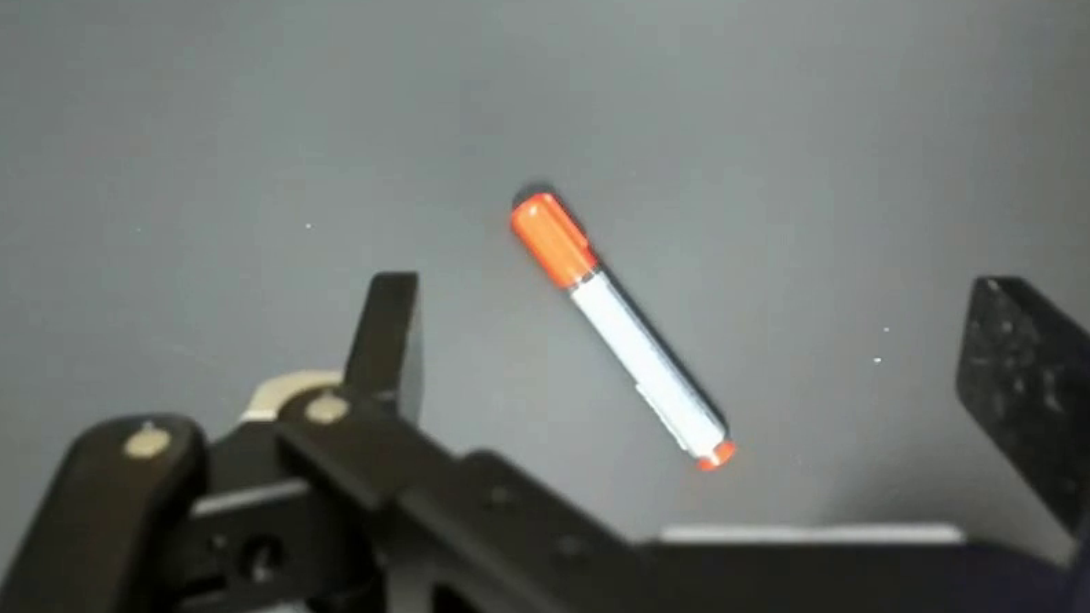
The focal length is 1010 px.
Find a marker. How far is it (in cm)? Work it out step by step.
Position in the image: (549, 233)
Endpoints: (525, 200), (722, 464)
Apparent span = √((722 − 525)² + (464 − 200)²) = 329 px
True span ≈ 13.2 cm
Depth = focal length × true span ÷ apparent span = 1010 × 13.2 ÷ 329 = 40.5 cm
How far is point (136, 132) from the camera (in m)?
0.41
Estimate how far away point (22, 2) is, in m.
0.41
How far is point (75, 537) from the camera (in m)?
0.09
